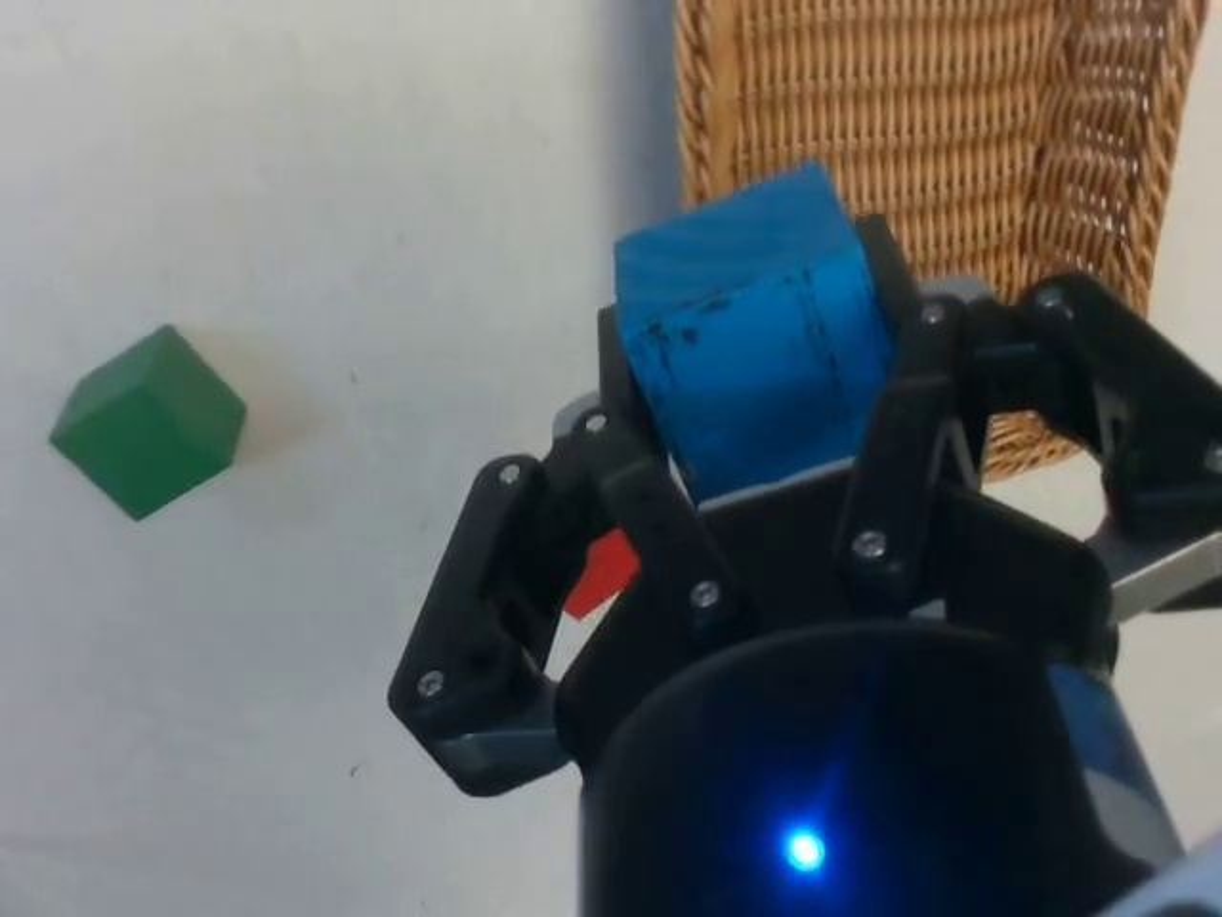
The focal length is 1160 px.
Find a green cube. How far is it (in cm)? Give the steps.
Pixel: (149, 425)
Edges: (92, 481), (211, 370)
Span in the image = √((211 − 92)² + (481 − 370)²) = 163 px
True span ≈ 6.6 cm
Depth = focal length × true span / span in the image = 1160 × 6.6 / 163 = 47.0 cm
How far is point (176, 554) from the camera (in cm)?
55.6
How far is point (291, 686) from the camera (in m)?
0.61
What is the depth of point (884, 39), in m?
0.45
